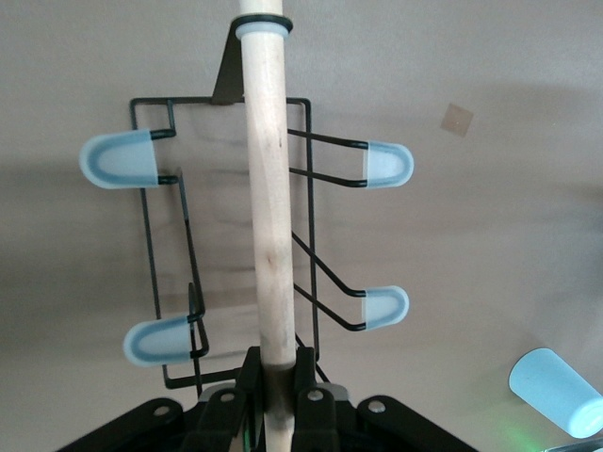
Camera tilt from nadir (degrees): 23 degrees
